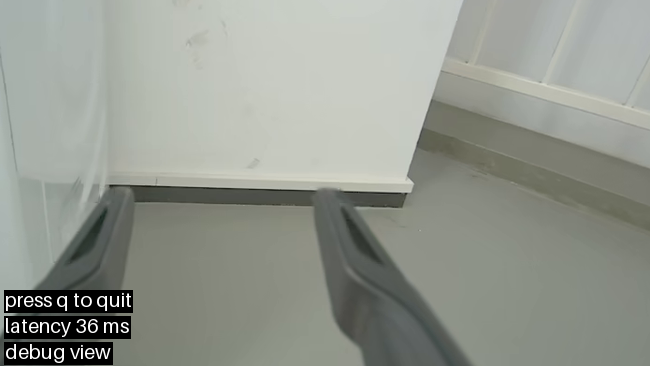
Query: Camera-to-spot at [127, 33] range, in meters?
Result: 0.813
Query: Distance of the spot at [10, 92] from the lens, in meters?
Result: 0.263
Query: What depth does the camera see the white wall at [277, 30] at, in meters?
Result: 0.896
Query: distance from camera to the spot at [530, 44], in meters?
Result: 1.543
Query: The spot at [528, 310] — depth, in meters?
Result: 0.975
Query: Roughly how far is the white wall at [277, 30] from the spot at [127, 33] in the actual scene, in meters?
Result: 0.287
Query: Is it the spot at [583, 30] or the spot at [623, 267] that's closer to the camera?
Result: spot at [623, 267]
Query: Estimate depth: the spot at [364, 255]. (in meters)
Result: 0.100
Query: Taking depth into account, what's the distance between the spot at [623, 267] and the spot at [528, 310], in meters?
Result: 0.332
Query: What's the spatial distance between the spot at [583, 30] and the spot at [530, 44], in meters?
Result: 0.131
